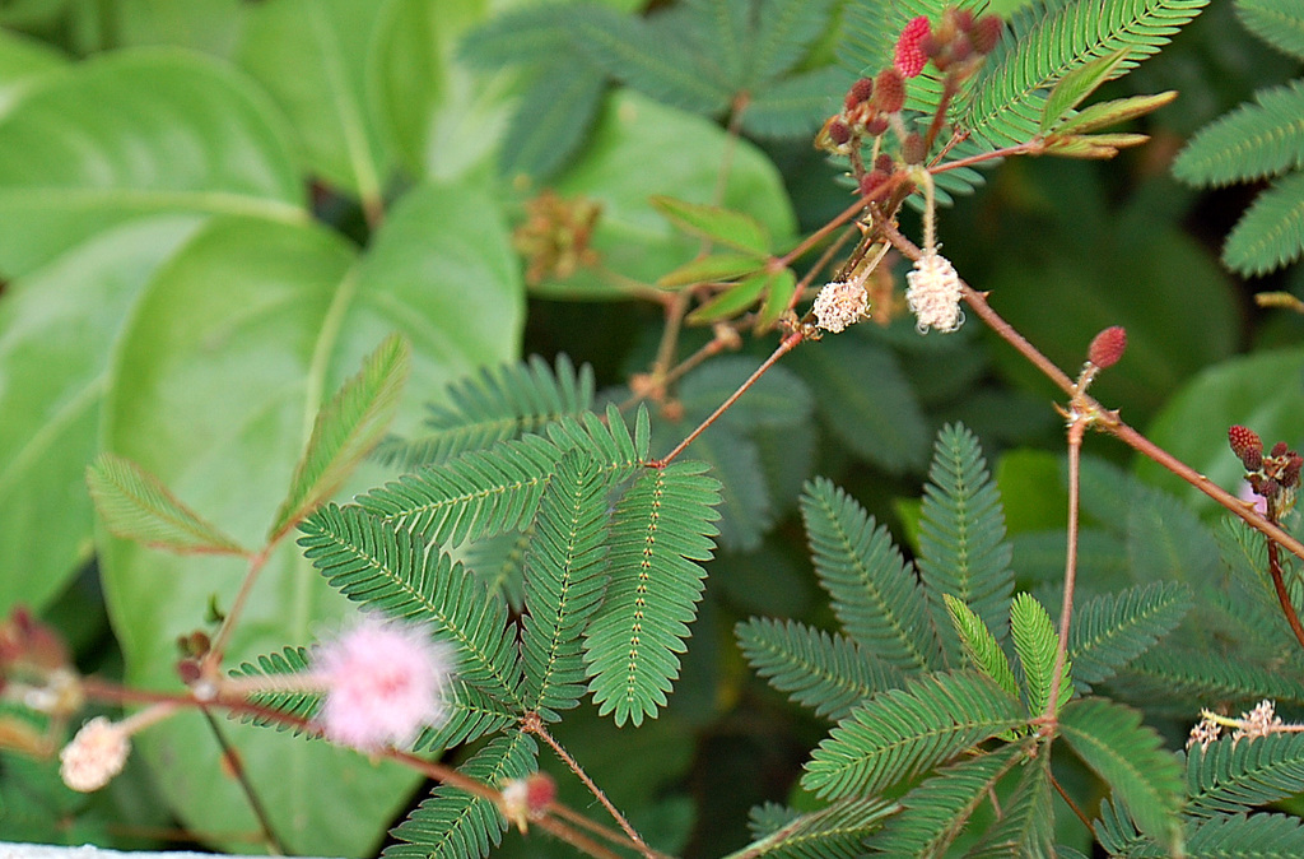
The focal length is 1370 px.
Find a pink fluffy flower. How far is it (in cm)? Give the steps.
Location: (381, 683)
Edge pixels: (322, 723), (438, 644)
Apparent span = √((438 - 322)² + (723 - 644)²) = 140 px
True span ≈ 1.9 cm
Distance = focal length × true span / apparent span = 1370 × 1.9 / 140 = 18.6 cm
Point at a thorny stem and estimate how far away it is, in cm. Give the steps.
Location: (1069, 567)
Edge pixels: (1052, 732), (1084, 416)
Apparent span = √((1084 - 1052)² + (732 - 416)²) = 318 px
True span ≈ 5.2 cm
Distance = focal length × true span / apparent span = 1370 × 5.2 / 318 = 22.4 cm
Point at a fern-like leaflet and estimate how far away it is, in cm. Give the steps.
Location: (650, 588)
Edge pixels: (618, 723), (684, 463)
Apparent span = √((684 - 618)² + (723 - 463)²) = 268 px
True span ≈ 4.4 cm
Distance = focal length × true span / apparent span = 1370 × 4.4 / 268 = 22.5 cm
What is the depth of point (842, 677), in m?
0.242
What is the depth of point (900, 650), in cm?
24.8
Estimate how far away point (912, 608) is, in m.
0.250
